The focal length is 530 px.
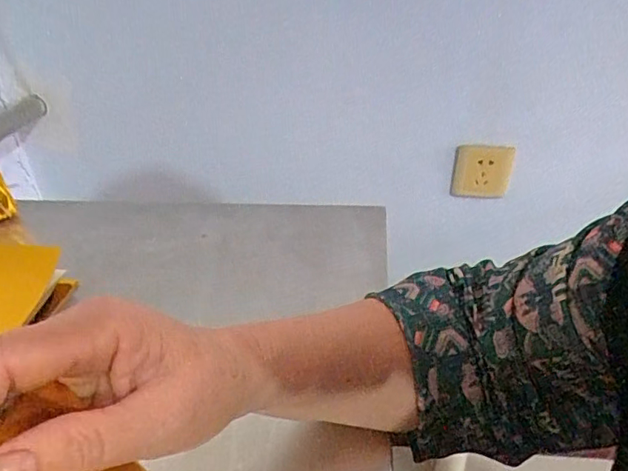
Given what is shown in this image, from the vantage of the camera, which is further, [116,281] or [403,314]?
[116,281]

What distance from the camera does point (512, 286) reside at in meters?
0.328

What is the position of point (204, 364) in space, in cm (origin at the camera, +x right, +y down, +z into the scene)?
(-4.6, 5.4, 21.9)

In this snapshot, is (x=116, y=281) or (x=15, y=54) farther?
(x=15, y=54)

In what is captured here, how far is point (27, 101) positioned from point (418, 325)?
73.4 cm

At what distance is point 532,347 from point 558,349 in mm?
15

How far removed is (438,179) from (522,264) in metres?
0.504

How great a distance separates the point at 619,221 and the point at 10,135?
843mm

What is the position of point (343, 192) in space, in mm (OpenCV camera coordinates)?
(46, -68, 835)

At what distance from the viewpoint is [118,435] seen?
18.6cm

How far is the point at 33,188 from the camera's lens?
918 mm

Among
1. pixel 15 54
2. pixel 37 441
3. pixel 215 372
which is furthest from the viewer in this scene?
pixel 15 54

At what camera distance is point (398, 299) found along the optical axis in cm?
34.5

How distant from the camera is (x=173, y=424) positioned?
196 mm

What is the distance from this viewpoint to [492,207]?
86.2cm

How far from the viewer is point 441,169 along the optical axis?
81.3 cm

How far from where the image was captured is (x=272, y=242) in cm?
53.1

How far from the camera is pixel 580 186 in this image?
842 millimetres

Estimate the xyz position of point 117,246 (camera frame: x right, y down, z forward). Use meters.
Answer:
(-0.194, 0.011, 0.520)

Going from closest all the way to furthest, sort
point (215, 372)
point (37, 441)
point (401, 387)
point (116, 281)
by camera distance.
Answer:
1. point (37, 441)
2. point (215, 372)
3. point (401, 387)
4. point (116, 281)

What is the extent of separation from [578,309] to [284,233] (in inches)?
12.25

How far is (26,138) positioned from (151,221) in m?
0.413

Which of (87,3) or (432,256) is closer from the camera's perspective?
(87,3)
